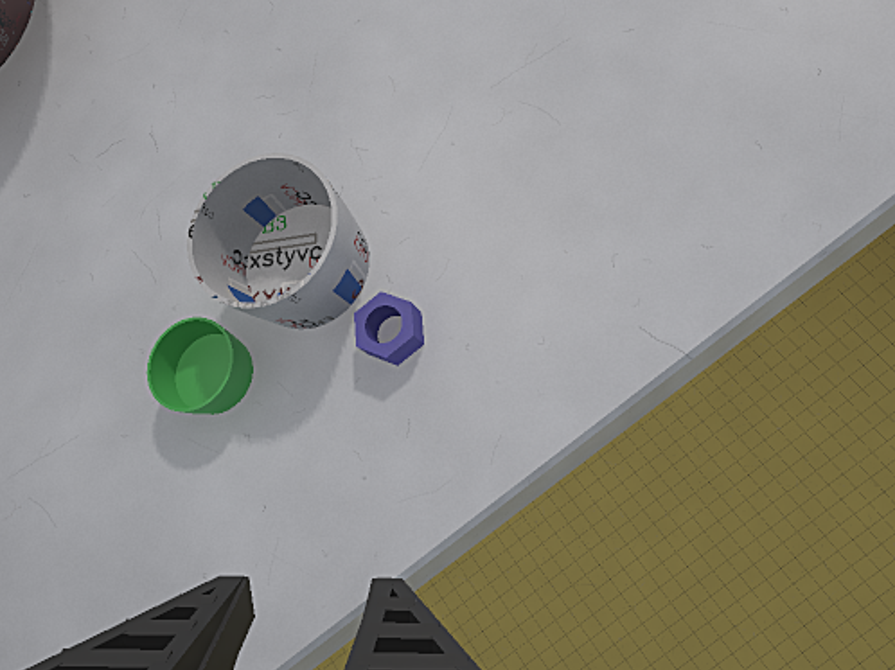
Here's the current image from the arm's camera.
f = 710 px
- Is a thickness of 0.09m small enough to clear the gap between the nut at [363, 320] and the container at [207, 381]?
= no
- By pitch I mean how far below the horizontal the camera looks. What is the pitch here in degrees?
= 65
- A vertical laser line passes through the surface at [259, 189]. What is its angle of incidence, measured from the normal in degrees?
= 84
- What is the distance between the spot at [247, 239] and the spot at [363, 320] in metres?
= 0.06
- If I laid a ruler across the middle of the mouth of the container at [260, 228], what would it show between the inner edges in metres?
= 0.05
